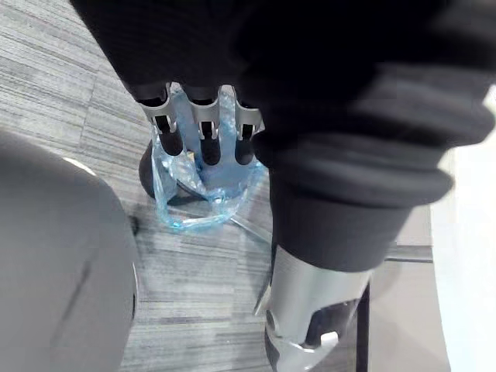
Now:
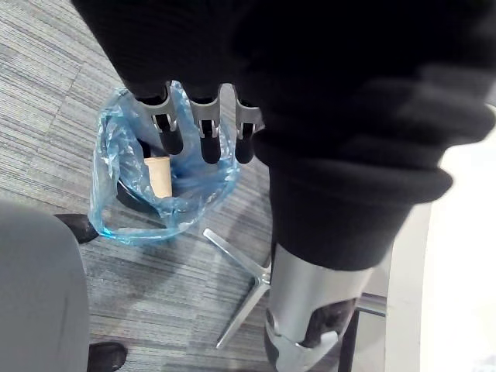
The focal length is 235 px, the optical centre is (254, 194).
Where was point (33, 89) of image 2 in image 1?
[58, 104]
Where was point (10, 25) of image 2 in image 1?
[24, 44]
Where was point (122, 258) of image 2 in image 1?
[165, 249]
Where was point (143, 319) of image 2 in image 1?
[191, 299]
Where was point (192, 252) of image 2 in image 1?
[221, 235]
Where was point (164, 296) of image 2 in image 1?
[205, 277]
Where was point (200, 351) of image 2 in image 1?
[241, 320]
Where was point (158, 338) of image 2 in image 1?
[206, 313]
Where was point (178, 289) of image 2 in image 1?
[215, 269]
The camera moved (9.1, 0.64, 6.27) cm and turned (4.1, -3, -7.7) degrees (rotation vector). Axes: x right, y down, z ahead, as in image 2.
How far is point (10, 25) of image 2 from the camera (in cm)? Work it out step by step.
In image 1: (24, 44)
Lens distortion: too large to triangulate
Estimated depth ≈ 48.4 cm
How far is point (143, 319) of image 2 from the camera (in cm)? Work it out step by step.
In image 1: (191, 299)
Lens distortion: small
With the camera's turn undone = (191, 299) rotated by (-4.1, 3, 7.7) degrees = (187, 309)
Shift in x = 187 − 143 = 44 px
Pixels from centre = 187 − 254 = -67 px
Depth = (focal length × move right − pixels from centre × move ahead) ÷ shift = (235 × 9.1 − (-67) × 6.27) ÷ 44 = (2138.5 − (-420.09)) ÷ 44 = 2558.59 ÷ 44 = 58.1 cm
